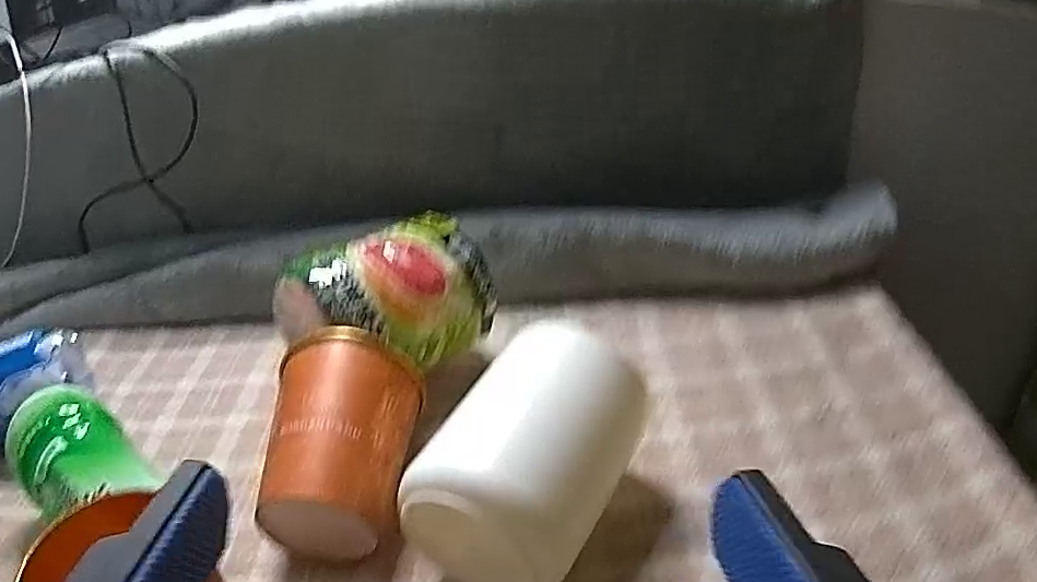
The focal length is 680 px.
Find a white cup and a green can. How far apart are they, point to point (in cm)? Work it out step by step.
White cup: at (513, 480), depth ≈ 22.0 cm
Green can: at (69, 451), depth ≈ 26.3 cm
Gap in the image plane ≈ 19.7 cm
Depth gap = 26.3 - 22.0 = 4.3 cm
Total distance = √(gap in the image plane² + depth gap²) = √(19.7² + 4.3²) = 20.2 cm
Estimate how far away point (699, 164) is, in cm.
43.9
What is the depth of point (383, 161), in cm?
44.9
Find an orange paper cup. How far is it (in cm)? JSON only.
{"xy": [349, 407], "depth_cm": 27.6}
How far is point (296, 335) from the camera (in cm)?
34.1
